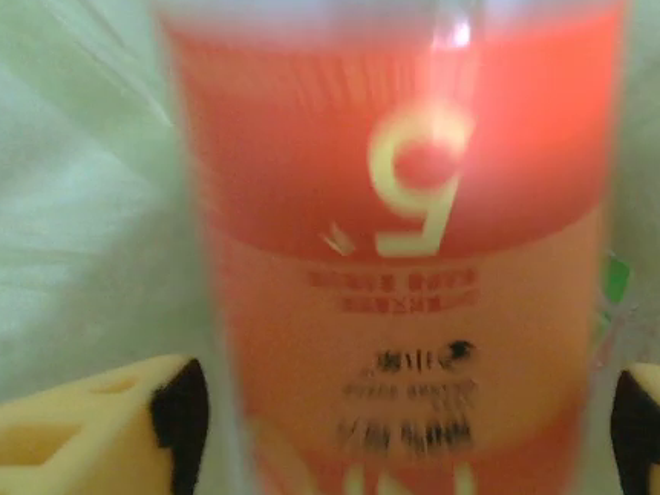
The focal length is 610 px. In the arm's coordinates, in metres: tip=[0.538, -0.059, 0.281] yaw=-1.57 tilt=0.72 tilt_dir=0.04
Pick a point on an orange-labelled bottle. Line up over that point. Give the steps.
Orange-labelled bottle: pixel (401, 258)
Going straight down, the gripper lands at: (409, 389)
Offset right in the picture ~ 0.000 m
Offset up in the picture ~ 0.017 m
Picture right, in the arm's axes = (cos(yaw), sin(yaw)) = (cos(-1.57), sin(-1.57)) = (0.001, -1.000)
Picture up, in the arm's axes = (-sin(yaw), cos(yaw)) = (1.000, 0.001)
Move = offset right * picture right + offset up * picture up = 0.000 * (0.001, -1.000) + 0.017 * (1.000, 0.001) = (0.017, 0.000) m
Target = tip + move = (0.538, -0.059) + (0.017, 0.000) = (0.555, -0.059) m
Length of the move = sqrt(0.017**2 + 0.000**2) = 0.017 m
Lined up already (within 0.02 m)? 0.017 < 0.02, so yes
